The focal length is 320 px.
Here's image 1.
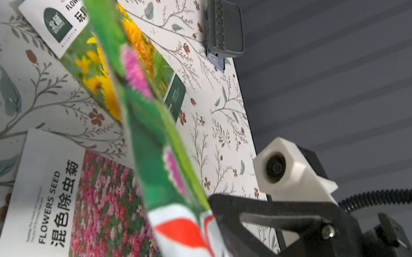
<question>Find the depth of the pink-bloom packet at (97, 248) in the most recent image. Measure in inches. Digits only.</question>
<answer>9.3</answer>
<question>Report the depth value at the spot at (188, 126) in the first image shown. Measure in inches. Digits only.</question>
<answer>15.1</answer>
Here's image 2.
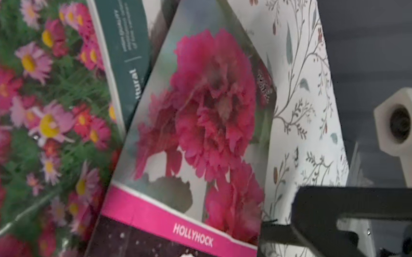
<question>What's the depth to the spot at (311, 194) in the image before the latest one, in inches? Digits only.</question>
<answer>8.3</answer>
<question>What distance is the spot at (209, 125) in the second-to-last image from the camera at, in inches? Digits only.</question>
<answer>16.9</answer>
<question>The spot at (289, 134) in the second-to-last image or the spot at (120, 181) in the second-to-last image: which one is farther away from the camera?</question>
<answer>spot at (289, 134) in the second-to-last image</answer>
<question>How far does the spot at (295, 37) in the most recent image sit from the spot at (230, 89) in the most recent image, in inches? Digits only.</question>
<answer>5.2</answer>
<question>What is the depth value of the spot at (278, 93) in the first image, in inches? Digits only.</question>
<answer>24.0</answer>
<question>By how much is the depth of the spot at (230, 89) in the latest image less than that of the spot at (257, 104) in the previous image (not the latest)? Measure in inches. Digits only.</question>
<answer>18.2</answer>
